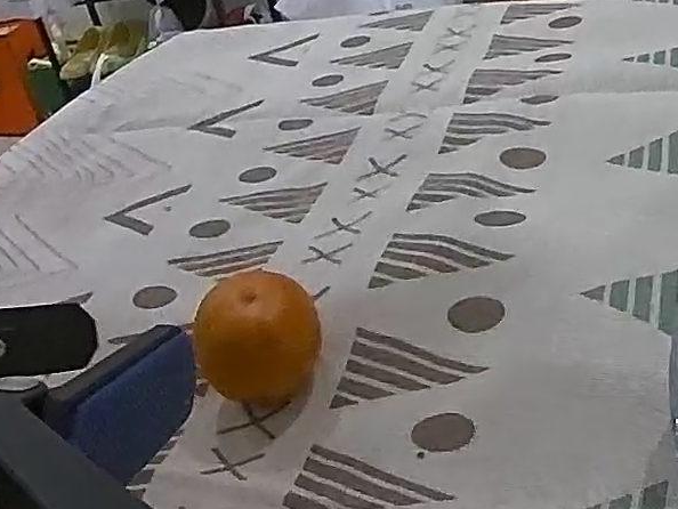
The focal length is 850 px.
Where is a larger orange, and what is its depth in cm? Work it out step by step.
Location: (253, 323)
Opposite edges: (256, 269), (256, 403)
Apparent span = 403 - 269 = 134 px
Real span ≈ 4.2 cm
Distance from the camera = focal length × real span / apparent span = 850 × 4.2 / 134 = 26.6 cm
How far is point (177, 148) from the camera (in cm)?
43.2
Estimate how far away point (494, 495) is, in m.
0.211
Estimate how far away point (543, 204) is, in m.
0.316
